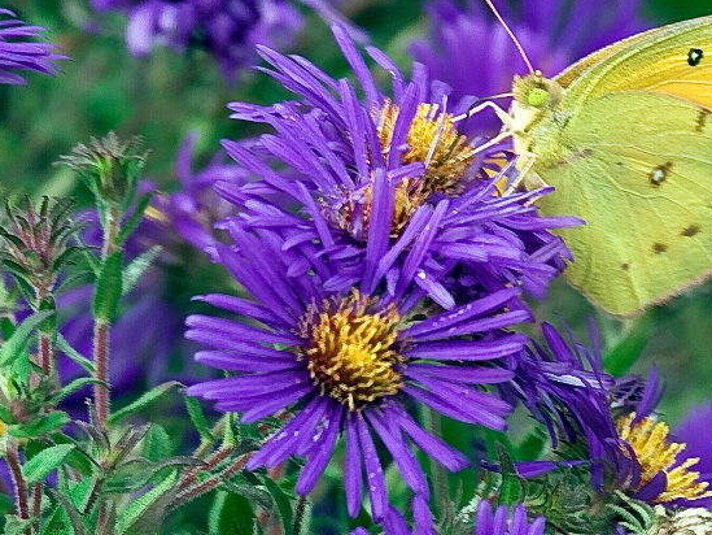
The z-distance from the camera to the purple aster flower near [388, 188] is 15.0 centimeters.
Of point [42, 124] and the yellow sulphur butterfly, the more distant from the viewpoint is point [42, 124].
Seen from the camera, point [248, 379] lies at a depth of 14.2 centimeters.
